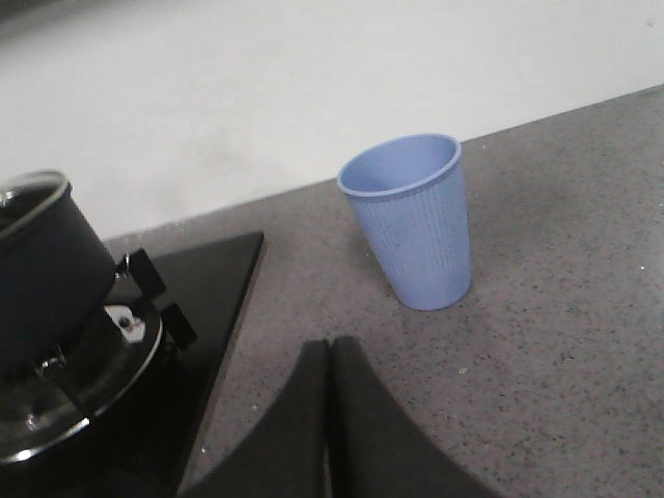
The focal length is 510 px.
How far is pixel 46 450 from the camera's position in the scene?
1.159 ft

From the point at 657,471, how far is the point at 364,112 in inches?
17.14

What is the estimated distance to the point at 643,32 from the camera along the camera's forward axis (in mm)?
515

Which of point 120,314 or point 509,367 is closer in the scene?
point 509,367

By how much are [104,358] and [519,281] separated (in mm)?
314

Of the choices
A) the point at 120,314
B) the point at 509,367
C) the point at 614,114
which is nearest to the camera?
the point at 509,367

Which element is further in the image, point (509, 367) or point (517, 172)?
point (517, 172)

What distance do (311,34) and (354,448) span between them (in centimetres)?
51.8

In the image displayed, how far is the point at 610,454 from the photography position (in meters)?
0.242

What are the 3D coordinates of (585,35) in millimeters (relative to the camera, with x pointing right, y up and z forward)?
(259, 203, 520)

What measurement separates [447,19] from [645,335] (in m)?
0.361

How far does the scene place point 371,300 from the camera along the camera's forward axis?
15.51 inches

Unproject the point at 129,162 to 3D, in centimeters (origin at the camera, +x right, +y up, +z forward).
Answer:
(-24.0, 9.0, 61.8)

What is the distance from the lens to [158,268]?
1.752 ft

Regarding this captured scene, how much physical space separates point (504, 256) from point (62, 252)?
316mm

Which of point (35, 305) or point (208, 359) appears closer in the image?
point (35, 305)

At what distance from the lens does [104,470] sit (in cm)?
32.6

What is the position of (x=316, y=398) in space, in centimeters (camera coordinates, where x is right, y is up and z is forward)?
(-0.2, -2.7, 8.5)

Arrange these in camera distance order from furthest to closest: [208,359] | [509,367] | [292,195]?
[292,195] > [208,359] > [509,367]

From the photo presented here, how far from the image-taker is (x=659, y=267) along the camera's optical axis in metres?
0.330

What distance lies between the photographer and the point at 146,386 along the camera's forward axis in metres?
0.382

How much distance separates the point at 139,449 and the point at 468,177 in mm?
369

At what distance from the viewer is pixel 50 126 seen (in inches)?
23.46
